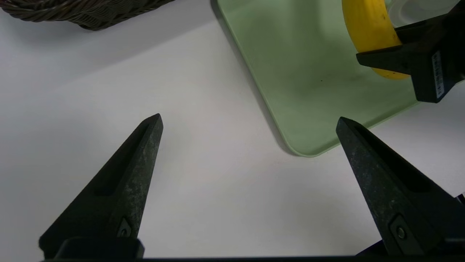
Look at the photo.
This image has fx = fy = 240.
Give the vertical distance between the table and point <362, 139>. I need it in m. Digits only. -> 0.208
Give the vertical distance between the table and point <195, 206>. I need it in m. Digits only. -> 0.000
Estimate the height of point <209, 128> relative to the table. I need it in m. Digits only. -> 0.000
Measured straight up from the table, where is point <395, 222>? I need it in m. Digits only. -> 0.228
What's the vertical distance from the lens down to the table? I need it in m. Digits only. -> 0.305
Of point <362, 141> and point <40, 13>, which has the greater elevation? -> point <362, 141>
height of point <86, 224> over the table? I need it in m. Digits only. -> 0.237
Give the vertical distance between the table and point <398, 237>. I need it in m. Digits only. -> 0.229
